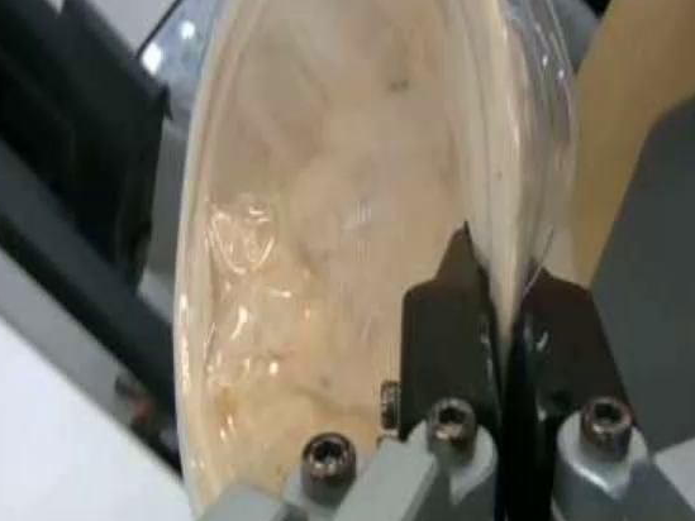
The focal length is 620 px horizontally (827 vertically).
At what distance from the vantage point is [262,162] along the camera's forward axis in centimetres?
20.2

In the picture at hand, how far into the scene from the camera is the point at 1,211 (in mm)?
770

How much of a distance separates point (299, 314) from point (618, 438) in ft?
0.400

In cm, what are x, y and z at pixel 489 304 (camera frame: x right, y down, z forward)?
(2.9, 0.7, 12.1)

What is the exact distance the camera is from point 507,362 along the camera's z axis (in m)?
0.119

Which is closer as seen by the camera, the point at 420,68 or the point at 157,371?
the point at 420,68

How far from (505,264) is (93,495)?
615 mm

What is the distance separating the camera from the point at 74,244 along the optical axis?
2.549 ft

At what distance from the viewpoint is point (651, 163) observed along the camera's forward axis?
1.814 feet

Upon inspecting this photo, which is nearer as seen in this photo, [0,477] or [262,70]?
[262,70]

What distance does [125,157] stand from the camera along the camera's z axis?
702 millimetres

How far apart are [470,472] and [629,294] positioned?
0.444 metres

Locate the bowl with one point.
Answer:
(356, 159)

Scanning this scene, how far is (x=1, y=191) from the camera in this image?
2.495 feet

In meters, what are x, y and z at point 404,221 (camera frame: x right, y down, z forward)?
(0.017, -0.008, 0.176)

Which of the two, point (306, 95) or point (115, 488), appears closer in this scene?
point (306, 95)

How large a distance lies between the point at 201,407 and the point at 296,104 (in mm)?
76

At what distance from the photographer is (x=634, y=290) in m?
0.474
